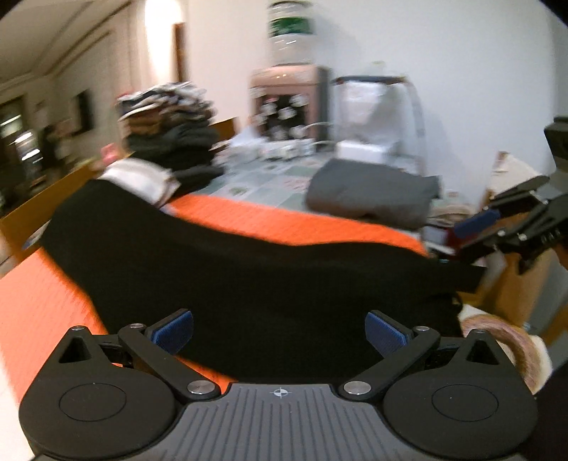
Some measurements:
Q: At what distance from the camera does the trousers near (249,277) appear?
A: Relative to the camera, the trousers near (249,277) sits at a depth of 326 millimetres.
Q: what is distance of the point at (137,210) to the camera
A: Relative to the camera, the point at (137,210) sits at a depth of 463 millimetres.
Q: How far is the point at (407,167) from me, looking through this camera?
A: The range from the camera to the point at (407,167) is 818 millimetres.
